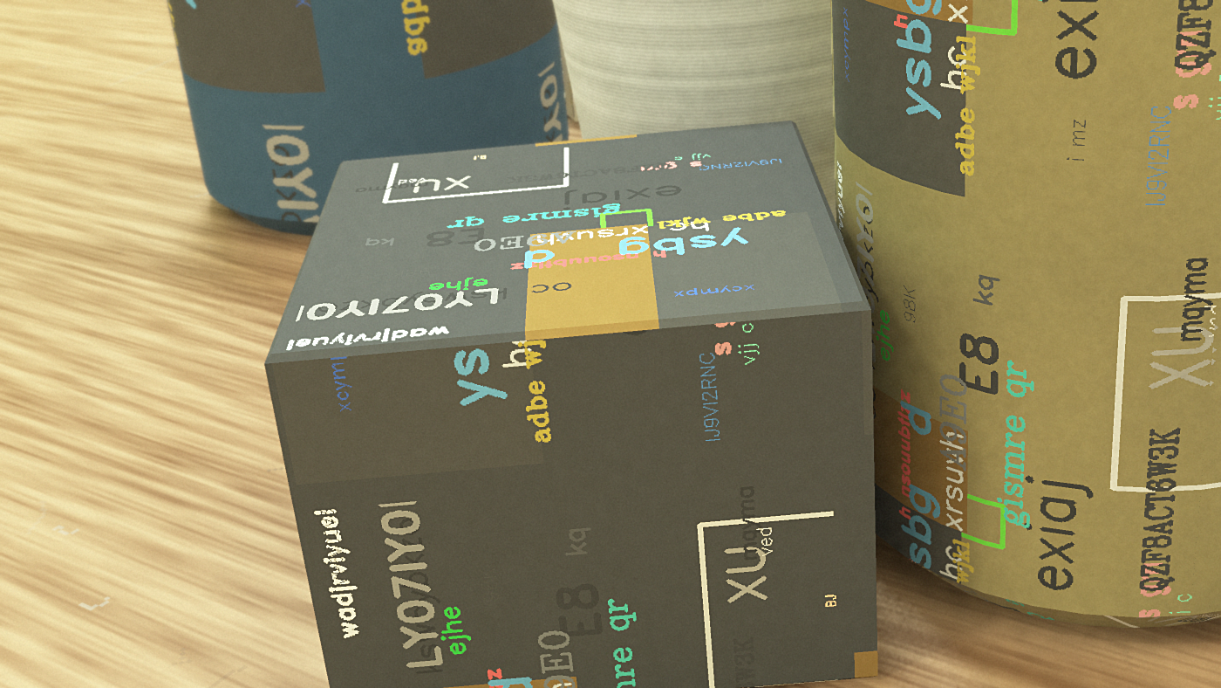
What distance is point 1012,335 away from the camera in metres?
0.19

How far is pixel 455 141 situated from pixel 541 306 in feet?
0.54

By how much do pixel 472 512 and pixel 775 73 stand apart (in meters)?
0.10

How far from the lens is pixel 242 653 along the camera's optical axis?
220 mm

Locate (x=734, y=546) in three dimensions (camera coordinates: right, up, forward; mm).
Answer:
(15, -24, 194)

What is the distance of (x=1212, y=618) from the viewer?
206 millimetres

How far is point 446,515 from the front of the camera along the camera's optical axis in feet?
0.63

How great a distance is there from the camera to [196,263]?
350mm

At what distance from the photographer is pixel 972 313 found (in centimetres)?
19.2

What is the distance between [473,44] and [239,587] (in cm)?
14.7

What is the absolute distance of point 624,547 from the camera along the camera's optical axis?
0.19 metres

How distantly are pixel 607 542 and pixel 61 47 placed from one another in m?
0.40

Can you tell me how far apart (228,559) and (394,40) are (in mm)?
132

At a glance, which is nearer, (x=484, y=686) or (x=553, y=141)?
(x=484, y=686)

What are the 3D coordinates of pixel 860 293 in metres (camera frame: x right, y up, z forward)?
(0.028, 0.006, 0.183)

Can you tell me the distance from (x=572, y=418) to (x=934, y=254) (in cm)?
4.8

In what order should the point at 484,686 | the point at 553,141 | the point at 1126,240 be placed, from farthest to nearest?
the point at 553,141
the point at 484,686
the point at 1126,240

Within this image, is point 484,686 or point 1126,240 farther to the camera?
point 484,686

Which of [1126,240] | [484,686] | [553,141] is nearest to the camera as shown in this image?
[1126,240]

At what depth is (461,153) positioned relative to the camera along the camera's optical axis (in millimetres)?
239

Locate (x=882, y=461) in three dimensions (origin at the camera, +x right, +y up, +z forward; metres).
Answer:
(0.036, -0.016, 0.215)

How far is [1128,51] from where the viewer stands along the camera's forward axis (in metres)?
0.17

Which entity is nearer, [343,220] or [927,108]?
[927,108]
